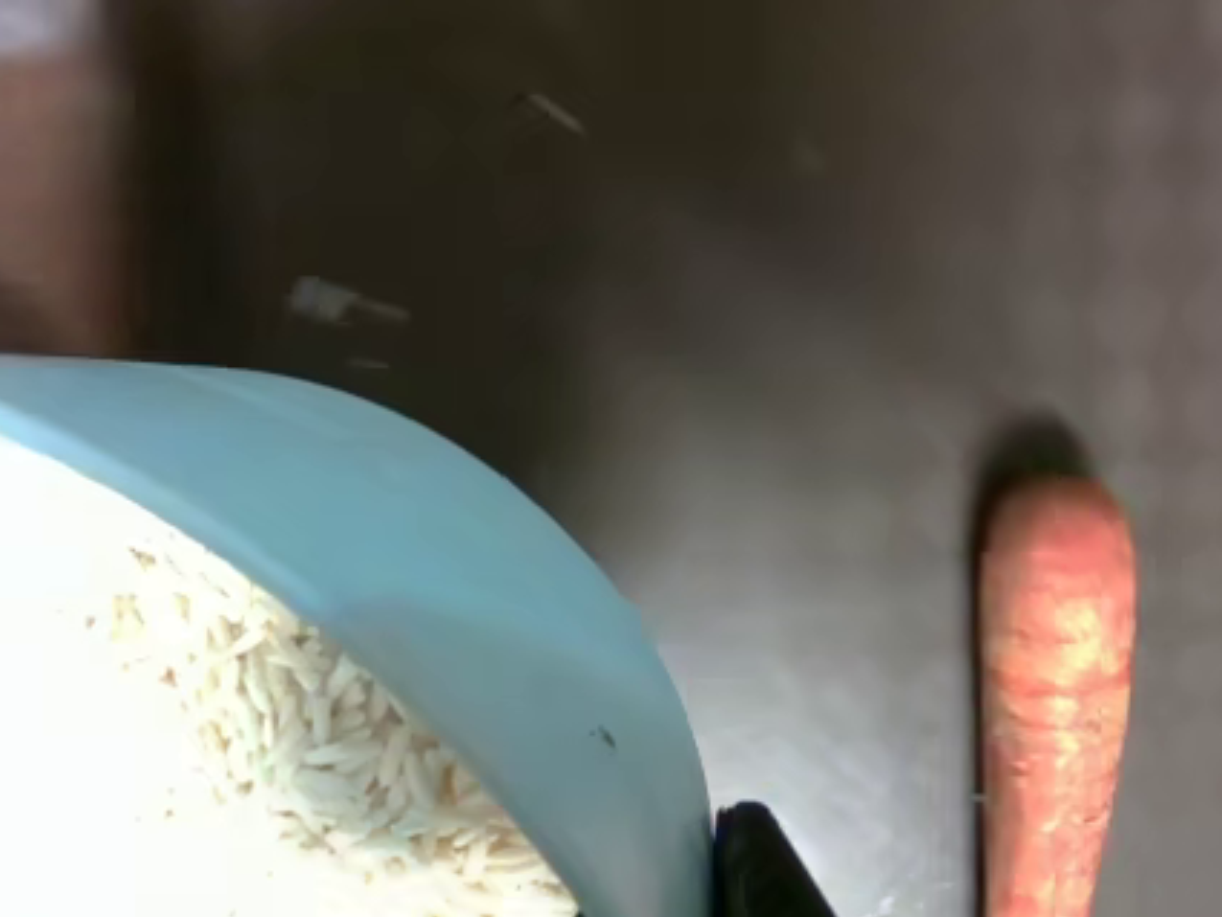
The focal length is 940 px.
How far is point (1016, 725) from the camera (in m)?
0.170
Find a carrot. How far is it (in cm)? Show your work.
Pixel: (1062, 550)
Edges: (984, 756), (1119, 756)
Apparent span = 1119 - 984 = 135 px
Actual span ≈ 2.4 cm
Depth = focal length * actual span / apparent span = 940 * 2.4 / 135 = 16.7 cm
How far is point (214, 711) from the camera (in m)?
0.117
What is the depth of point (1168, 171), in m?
0.173
